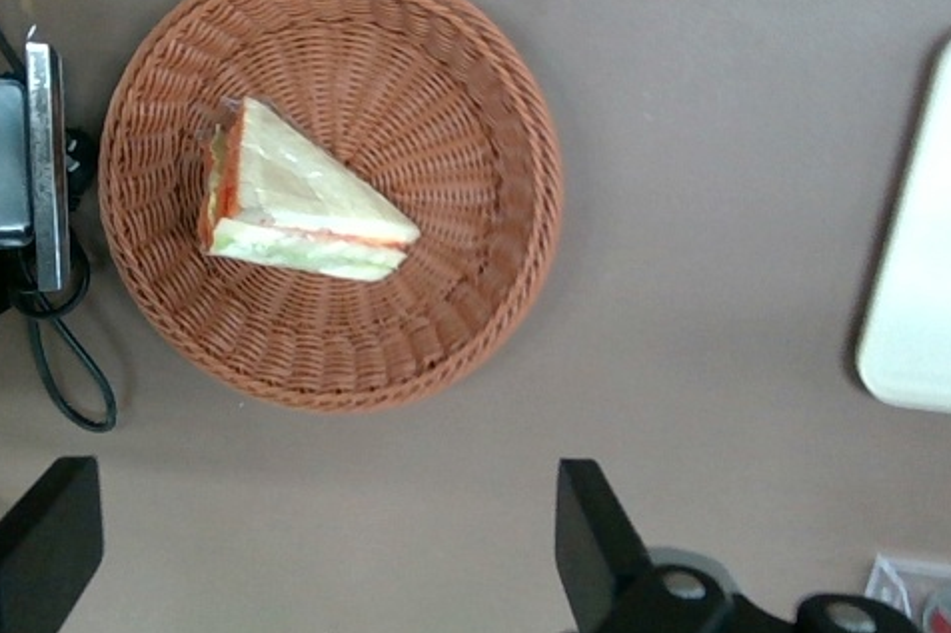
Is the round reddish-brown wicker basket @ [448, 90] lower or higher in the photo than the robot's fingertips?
Higher.
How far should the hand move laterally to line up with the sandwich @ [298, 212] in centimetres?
3.9 cm to the left.
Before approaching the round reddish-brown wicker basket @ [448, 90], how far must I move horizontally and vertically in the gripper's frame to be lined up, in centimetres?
5.0 cm to the right, then 7.8 cm up.
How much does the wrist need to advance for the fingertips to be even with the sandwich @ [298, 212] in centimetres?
27.6 cm.
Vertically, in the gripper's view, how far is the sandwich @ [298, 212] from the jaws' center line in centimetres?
1.1 cm up.
